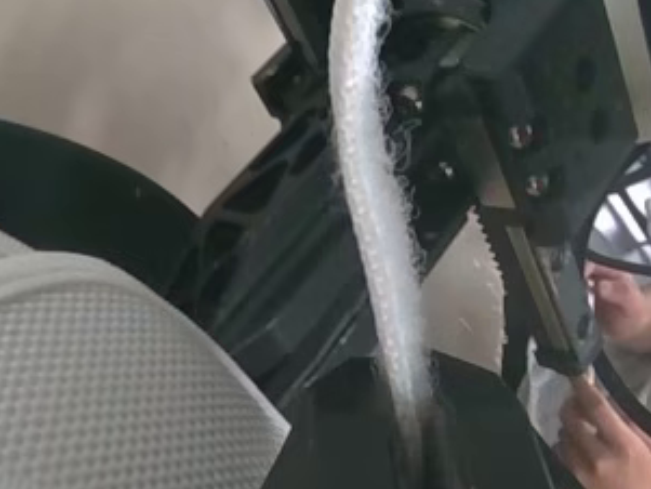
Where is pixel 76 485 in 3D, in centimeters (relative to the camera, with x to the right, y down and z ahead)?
(-2.6, 2.5, 8.6)

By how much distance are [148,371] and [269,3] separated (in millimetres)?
77

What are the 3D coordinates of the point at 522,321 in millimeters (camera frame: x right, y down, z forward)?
(42, 16, 180)

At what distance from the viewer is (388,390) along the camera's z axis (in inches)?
3.21

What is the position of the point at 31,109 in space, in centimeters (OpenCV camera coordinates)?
(-6.3, -2.9, 18.8)

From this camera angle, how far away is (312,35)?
15.0cm

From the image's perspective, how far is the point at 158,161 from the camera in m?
0.21

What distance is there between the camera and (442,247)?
0.488ft

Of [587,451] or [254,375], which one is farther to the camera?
[587,451]

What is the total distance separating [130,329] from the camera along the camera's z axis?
0.324ft

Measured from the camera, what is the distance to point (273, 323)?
12.2 centimetres

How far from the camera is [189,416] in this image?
0.10m

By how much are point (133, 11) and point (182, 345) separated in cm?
15.2

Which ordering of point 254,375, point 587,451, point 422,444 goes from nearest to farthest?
1. point 422,444
2. point 254,375
3. point 587,451

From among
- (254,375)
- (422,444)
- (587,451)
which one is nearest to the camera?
(422,444)

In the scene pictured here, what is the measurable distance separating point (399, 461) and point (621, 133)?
0.09 metres

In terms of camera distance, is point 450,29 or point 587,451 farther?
point 587,451

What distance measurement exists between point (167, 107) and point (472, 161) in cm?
11.0

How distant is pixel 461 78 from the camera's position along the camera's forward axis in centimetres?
12.7

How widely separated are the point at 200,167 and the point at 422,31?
9.4 centimetres

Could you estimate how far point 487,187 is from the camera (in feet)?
0.46

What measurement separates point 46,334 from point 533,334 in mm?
114
